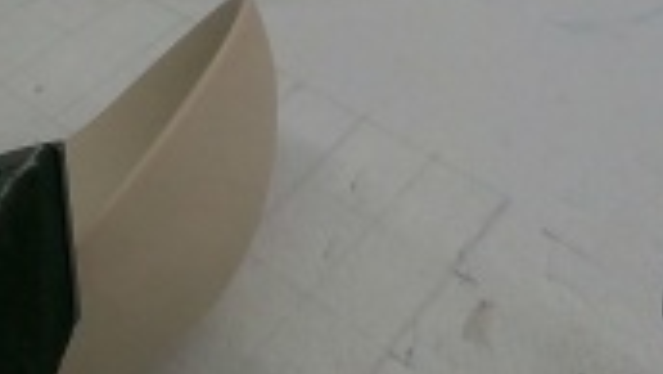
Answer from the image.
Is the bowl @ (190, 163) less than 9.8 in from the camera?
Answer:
Yep.
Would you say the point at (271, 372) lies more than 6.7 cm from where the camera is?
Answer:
Yep.
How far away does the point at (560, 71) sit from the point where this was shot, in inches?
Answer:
About 8.5 in.
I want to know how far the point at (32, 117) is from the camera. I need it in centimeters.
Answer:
About 19.7 cm.
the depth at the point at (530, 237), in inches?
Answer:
About 7.2 in.
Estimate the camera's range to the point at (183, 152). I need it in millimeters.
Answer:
About 109 mm.
